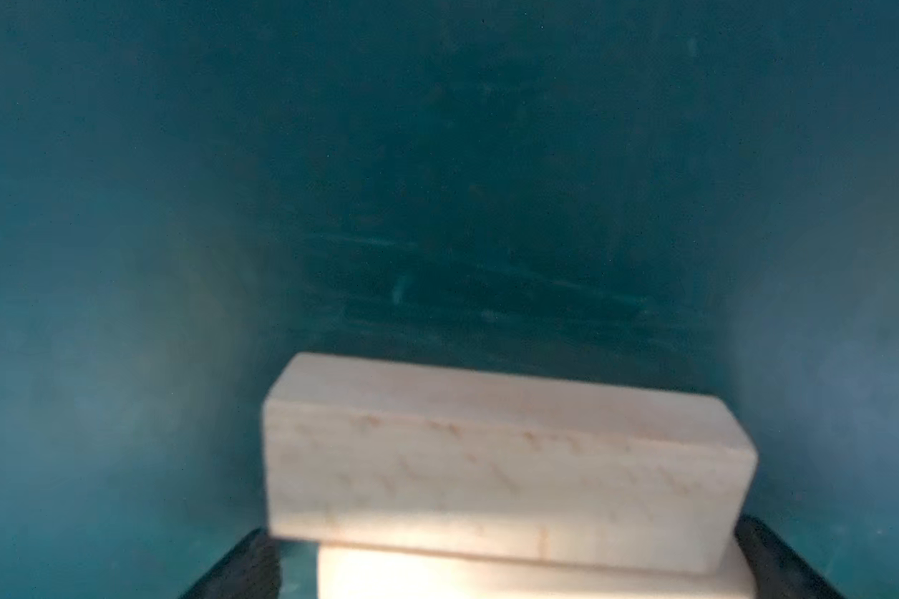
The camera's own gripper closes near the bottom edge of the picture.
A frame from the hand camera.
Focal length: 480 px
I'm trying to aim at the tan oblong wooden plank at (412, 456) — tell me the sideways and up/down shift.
Move 11 mm left and 32 mm up to align with the tan oblong wooden plank at (412, 456).
